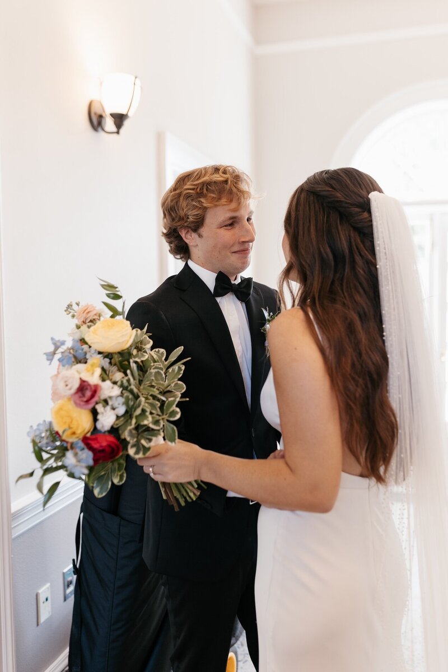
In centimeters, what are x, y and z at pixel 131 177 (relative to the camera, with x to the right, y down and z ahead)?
(-44, -75, 269)

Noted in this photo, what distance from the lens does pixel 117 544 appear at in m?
1.86

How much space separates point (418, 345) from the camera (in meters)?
1.28

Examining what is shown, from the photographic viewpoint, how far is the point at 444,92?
182 inches

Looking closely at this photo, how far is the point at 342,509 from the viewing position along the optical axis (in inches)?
51.4

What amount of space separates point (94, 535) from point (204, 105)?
112 inches

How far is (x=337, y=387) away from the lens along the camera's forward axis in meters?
1.13

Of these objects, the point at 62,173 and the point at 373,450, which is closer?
the point at 373,450

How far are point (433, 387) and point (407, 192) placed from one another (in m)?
4.45

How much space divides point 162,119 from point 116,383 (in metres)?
2.21

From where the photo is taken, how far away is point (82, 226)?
2.26 m

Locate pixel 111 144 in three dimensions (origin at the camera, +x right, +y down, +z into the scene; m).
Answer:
(-0.49, -0.83, 2.48)

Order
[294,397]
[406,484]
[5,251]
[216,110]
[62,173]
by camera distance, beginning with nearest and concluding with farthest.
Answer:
[294,397] < [406,484] < [5,251] < [62,173] < [216,110]

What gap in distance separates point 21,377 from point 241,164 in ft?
10.7

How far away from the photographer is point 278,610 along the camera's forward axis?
133 cm

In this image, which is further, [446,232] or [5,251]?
[446,232]

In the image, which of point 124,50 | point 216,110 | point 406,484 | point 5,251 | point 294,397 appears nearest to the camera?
point 294,397

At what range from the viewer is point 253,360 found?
182cm

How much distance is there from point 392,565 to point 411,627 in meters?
0.21

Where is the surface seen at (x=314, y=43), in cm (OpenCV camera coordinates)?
(77, -249, 485)

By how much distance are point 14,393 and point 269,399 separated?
3.09ft

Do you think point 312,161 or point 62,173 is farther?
point 312,161

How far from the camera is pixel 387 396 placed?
1237 mm
